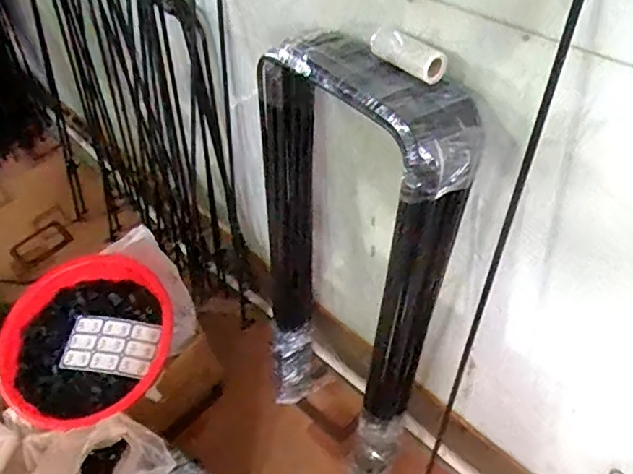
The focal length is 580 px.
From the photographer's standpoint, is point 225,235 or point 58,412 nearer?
point 58,412

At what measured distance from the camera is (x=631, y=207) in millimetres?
690

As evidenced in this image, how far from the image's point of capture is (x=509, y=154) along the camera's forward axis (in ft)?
2.578

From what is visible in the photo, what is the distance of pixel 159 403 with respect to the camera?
4.409 feet

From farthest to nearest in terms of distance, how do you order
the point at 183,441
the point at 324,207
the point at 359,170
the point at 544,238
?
the point at 183,441 → the point at 324,207 → the point at 359,170 → the point at 544,238

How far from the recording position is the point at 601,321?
2.717ft

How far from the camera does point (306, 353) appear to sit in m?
1.308

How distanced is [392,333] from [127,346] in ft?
1.967

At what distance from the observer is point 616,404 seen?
2.954ft

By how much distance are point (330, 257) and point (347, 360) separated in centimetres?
27.6

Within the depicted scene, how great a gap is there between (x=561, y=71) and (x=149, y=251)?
0.959m

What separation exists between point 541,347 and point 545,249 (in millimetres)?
218

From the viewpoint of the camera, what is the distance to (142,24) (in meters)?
1.077

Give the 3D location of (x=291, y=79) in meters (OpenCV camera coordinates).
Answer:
(-0.038, -0.237, 0.869)

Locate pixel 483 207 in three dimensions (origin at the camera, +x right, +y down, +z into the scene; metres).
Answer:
(0.251, -0.044, 0.868)

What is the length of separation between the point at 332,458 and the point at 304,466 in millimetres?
68

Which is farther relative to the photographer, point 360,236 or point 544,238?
point 360,236

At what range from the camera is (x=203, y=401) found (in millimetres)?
1422

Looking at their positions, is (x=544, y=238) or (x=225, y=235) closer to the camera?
(x=544, y=238)

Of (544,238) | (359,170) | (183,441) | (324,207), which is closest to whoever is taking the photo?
(544,238)

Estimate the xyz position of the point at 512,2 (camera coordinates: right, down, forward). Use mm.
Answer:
(217, -259, 636)

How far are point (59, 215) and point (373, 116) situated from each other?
1429 mm

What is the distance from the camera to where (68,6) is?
123.3 centimetres
